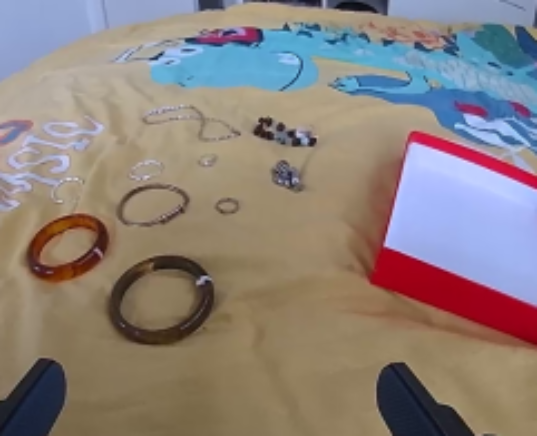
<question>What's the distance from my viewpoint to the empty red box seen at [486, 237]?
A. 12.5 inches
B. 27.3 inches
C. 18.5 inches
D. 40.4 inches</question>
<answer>A</answer>
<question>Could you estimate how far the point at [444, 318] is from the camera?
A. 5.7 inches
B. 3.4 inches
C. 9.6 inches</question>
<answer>C</answer>
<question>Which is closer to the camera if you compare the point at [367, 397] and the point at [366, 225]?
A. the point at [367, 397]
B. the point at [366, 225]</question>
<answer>A</answer>
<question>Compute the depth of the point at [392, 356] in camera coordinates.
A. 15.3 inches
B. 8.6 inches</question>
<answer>B</answer>
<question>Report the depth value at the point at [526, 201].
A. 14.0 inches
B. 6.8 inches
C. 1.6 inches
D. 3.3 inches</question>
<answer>A</answer>
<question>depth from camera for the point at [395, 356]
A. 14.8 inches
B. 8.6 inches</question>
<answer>B</answer>
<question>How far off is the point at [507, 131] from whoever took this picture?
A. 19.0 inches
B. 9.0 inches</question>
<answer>A</answer>
